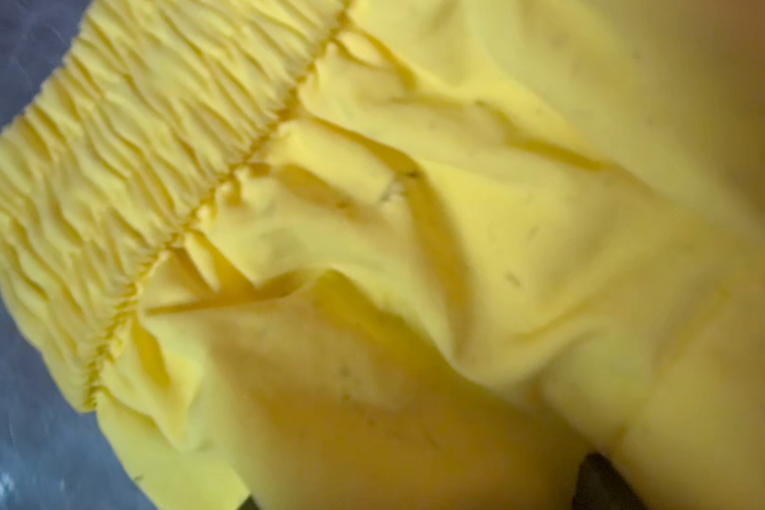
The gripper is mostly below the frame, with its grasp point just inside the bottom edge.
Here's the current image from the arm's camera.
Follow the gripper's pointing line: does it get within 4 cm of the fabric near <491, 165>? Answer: no
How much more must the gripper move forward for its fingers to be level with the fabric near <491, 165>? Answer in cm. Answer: about 1.9 cm
